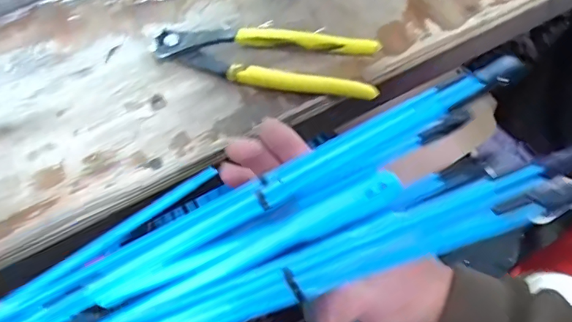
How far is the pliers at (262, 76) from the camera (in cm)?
34.8
